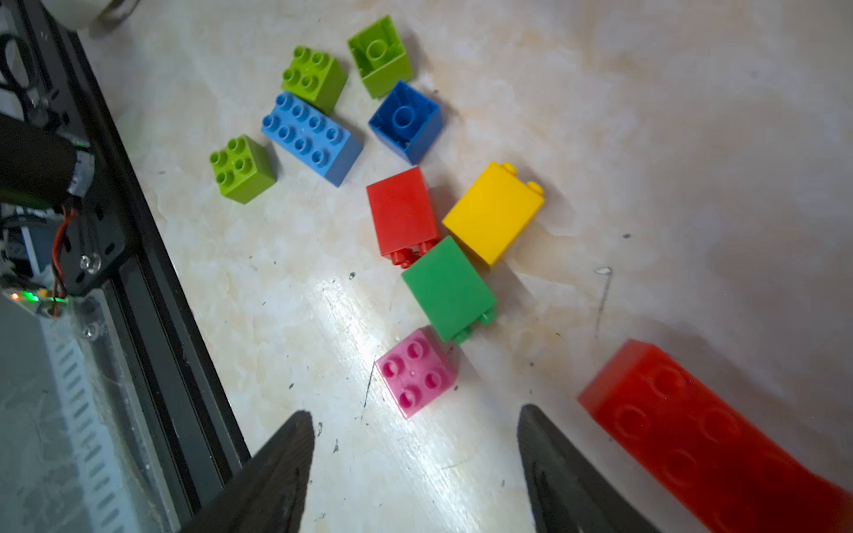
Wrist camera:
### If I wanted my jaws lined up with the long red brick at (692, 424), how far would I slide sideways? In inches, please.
Compared with the fingertips, the long red brick at (692, 424) sits off to the side by 3.3 inches to the right.

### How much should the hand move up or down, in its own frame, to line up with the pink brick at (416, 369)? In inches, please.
The up/down offset of the pink brick at (416, 369) from the tool axis, in the gripper's frame, is 1.2 inches down.

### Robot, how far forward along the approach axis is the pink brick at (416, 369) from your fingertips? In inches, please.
To be level with the pink brick at (416, 369), the gripper must still advance 2.1 inches.

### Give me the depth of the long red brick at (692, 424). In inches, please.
The estimated depth of the long red brick at (692, 424) from the camera is 3.6 inches.

